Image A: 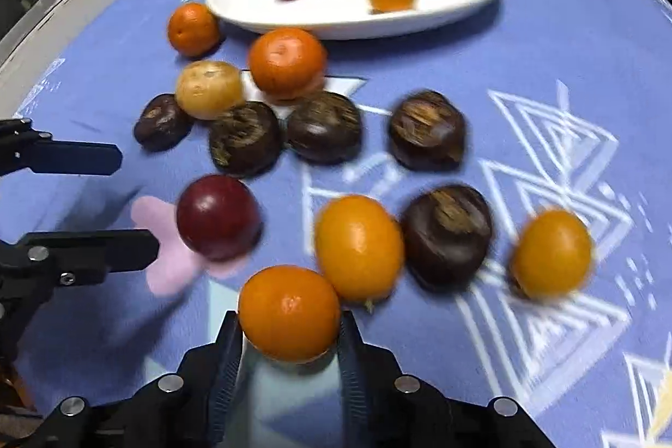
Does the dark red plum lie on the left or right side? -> left
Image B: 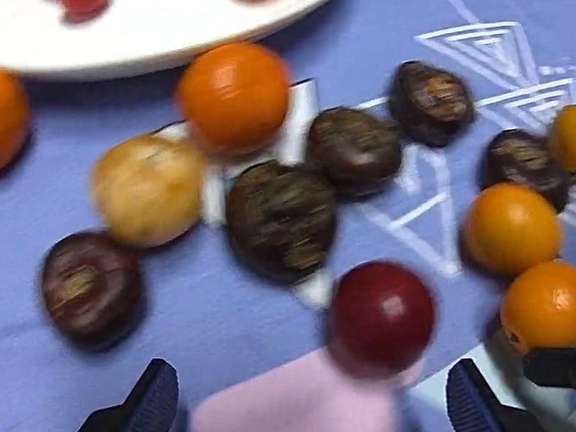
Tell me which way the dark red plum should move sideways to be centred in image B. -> left
